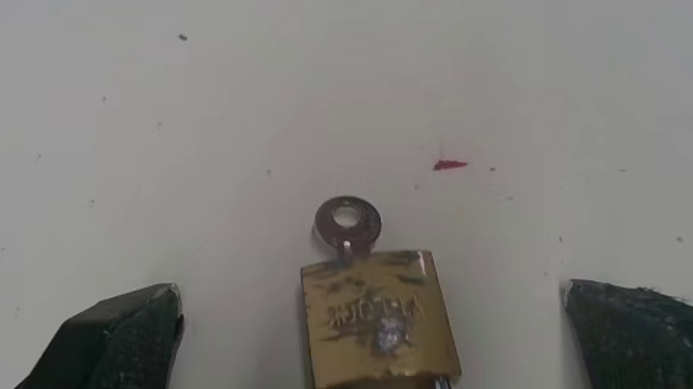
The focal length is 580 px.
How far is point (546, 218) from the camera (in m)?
0.114
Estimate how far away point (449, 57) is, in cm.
13.7
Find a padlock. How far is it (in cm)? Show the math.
Location: (379, 331)
Edge pixels: (313, 370), (452, 335)
Apparent span = √((452 − 313)² + (370 − 335)²) = 143 px
Real span ≈ 2.4 cm
Depth = focal length × real span ÷ apparent span = 580 × 2.4 ÷ 143 = 9.7 cm
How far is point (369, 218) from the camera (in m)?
0.114
